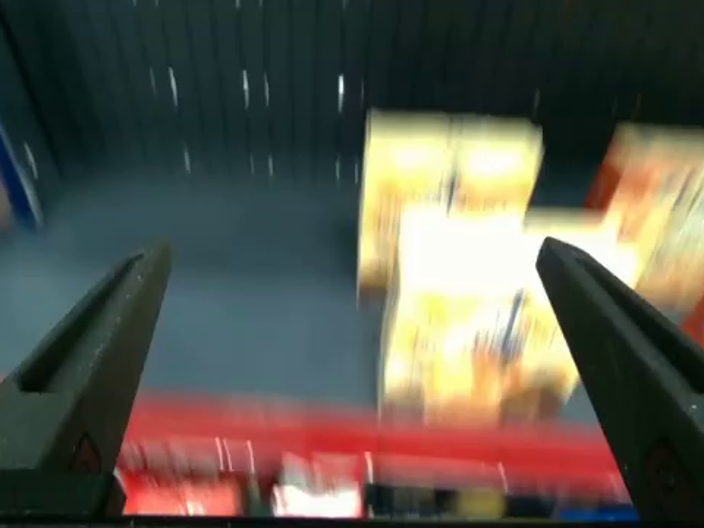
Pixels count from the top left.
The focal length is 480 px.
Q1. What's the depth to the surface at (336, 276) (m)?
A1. That's 0.377 metres.

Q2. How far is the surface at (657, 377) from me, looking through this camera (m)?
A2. 0.080 metres.

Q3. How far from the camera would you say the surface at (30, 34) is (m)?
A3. Maybe 0.418 metres.

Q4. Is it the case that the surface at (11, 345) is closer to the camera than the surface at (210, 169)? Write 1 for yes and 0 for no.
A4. 1

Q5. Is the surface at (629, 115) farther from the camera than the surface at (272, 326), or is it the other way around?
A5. The surface at (629, 115) lies farther out.

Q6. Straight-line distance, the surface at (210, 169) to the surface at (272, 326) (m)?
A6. Estimated: 0.215 metres.

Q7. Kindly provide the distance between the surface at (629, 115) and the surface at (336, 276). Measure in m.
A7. About 0.329 metres.

